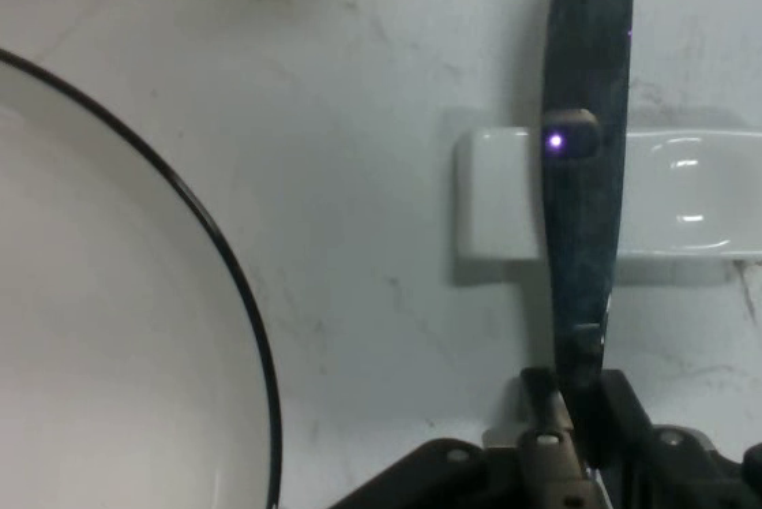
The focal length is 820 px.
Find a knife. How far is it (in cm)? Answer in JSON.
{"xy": [582, 137], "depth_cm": 18.5}
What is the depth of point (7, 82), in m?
0.197
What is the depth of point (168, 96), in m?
0.203
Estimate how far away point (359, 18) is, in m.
0.203
